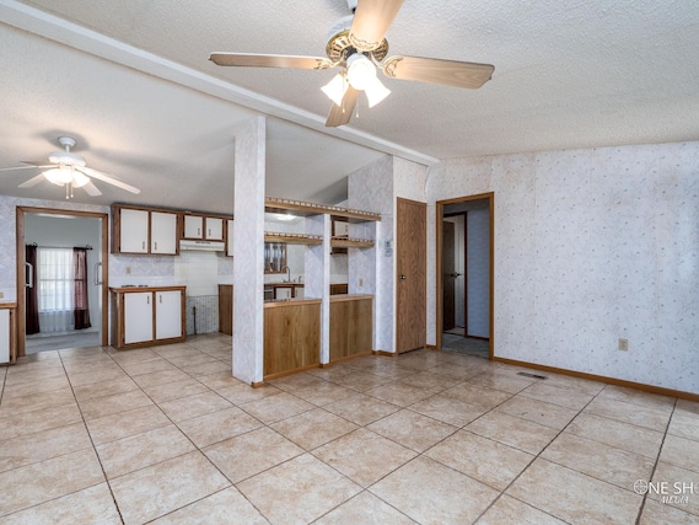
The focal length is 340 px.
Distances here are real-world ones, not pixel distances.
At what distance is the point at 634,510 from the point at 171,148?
4.75 meters

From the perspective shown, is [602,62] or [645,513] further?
[602,62]

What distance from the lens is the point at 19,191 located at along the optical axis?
14.4 ft

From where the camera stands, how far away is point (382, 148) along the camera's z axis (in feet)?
14.5

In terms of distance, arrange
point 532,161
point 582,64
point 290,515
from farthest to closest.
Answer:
point 532,161, point 582,64, point 290,515

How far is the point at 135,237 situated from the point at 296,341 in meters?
3.31

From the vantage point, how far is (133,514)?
164 centimetres

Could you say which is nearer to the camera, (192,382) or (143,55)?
(143,55)

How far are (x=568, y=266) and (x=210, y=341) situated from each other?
5.16 meters

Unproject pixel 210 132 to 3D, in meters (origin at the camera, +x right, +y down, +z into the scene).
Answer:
(-1.48, -1.38, 3.61)

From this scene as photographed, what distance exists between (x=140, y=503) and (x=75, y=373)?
2995mm

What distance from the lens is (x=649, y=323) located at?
352 centimetres

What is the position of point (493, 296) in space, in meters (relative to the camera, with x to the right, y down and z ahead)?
(1.87, 0.45, 4.57)

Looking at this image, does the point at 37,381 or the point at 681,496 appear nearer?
the point at 681,496

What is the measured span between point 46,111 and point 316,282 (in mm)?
3024

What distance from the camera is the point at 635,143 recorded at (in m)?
3.56

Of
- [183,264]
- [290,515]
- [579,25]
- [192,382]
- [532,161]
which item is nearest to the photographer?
[290,515]

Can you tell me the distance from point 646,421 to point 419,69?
10.4 feet

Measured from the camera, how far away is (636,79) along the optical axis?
2.50 meters

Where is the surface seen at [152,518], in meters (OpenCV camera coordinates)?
(-0.94, 1.22, 1.62)

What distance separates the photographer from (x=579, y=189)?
3905mm

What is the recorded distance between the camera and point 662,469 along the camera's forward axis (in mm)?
2142

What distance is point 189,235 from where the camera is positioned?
18.9ft
